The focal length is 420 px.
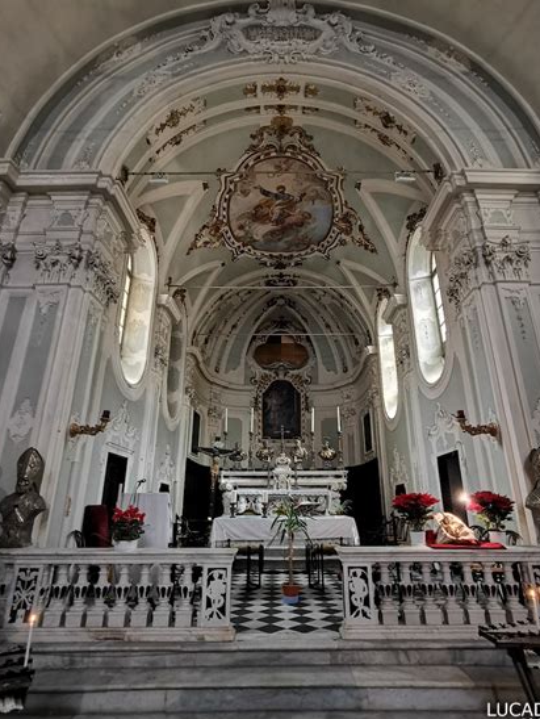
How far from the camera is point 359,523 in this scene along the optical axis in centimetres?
1479

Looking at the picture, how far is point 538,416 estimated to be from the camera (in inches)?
225

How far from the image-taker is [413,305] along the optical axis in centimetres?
1030

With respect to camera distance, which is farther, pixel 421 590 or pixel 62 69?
pixel 62 69

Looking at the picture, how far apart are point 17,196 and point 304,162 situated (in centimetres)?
662

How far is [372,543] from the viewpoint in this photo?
11193 mm

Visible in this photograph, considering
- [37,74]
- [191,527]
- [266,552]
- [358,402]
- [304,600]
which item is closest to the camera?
[304,600]

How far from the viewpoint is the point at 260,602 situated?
5699 millimetres

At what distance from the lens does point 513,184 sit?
710 cm

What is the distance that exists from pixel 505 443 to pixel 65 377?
633cm

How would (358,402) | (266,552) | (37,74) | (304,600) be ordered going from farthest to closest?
(358,402) → (266,552) → (37,74) → (304,600)

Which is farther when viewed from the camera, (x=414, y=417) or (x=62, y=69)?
(x=414, y=417)

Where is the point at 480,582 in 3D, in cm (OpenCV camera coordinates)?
(206, 219, 403)

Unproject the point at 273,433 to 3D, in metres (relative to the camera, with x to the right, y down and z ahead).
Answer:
(0.18, 3.15, 17.77)

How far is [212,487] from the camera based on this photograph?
14.4m

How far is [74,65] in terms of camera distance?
8.15m

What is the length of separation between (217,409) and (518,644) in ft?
51.8

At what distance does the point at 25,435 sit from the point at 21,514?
3.99 ft

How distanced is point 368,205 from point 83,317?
7.87 m

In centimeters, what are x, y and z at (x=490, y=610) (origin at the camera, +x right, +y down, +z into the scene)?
(206, 234, 384)

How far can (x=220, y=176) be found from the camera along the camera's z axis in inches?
425

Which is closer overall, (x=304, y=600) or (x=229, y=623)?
(x=229, y=623)

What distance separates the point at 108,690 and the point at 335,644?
1.81 metres
